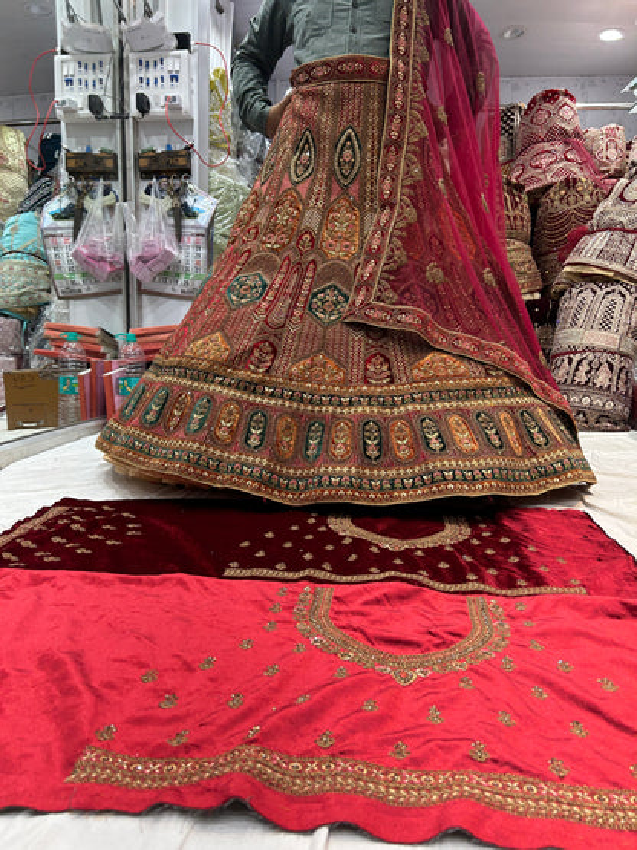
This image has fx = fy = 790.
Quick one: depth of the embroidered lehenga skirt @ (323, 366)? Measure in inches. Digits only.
83.7

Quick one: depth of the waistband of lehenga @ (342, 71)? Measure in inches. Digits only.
91.4

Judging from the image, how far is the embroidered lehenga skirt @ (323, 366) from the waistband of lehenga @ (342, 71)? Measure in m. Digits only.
0.904

